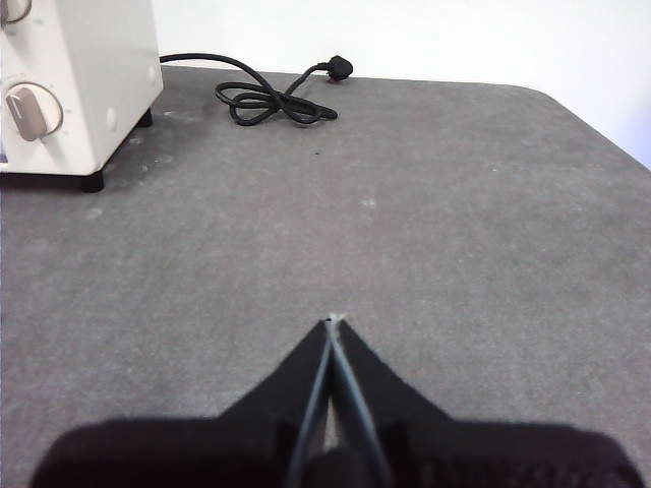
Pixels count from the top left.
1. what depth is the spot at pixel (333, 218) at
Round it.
roughly 39 cm
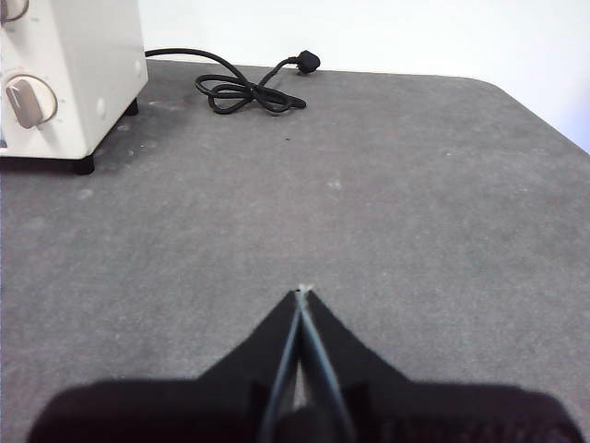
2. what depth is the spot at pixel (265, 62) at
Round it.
roughly 71 cm
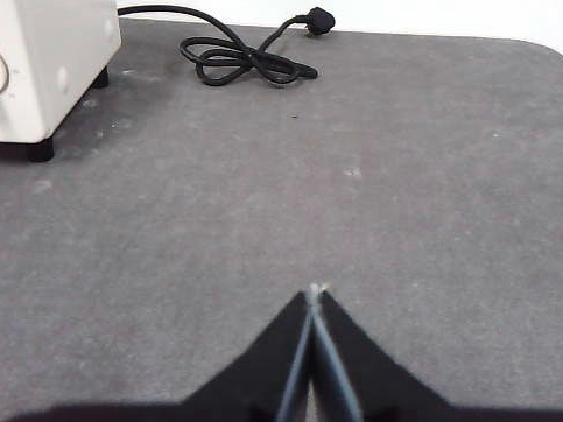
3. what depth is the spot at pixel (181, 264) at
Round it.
roughly 32 cm
